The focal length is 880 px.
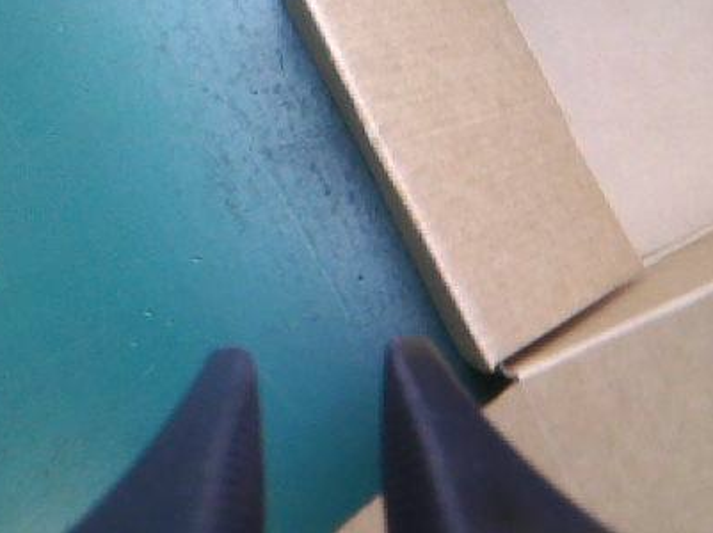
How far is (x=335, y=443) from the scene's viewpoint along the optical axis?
364 millimetres

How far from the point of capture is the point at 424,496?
0.088m

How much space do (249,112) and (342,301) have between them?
91 mm

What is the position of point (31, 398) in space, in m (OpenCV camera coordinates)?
(-0.136, 0.055, 0.369)

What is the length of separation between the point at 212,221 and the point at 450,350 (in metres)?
0.113

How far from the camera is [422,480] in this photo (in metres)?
0.089

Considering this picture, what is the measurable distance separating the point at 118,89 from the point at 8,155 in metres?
0.056

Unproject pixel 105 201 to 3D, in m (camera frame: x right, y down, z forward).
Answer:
(-0.108, -0.028, 0.374)

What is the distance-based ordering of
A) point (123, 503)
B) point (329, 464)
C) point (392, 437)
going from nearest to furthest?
1. point (123, 503)
2. point (392, 437)
3. point (329, 464)

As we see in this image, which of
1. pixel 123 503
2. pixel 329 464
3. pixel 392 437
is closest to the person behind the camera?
pixel 123 503

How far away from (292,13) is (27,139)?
0.435 ft

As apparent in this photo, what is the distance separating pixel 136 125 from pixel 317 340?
122 mm

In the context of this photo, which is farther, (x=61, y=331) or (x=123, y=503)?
(x=61, y=331)

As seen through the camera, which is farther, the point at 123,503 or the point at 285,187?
the point at 285,187

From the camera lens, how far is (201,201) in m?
0.373

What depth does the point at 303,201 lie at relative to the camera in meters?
0.371

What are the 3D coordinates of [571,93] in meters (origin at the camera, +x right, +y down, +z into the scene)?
(0.090, -0.073, 0.369)

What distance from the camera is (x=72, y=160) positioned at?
1.233ft

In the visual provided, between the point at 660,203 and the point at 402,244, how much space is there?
0.344ft

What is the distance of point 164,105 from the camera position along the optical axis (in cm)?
37.6

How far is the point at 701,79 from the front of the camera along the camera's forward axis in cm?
36.6

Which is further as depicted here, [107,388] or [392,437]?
[107,388]

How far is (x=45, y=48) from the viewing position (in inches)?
14.95
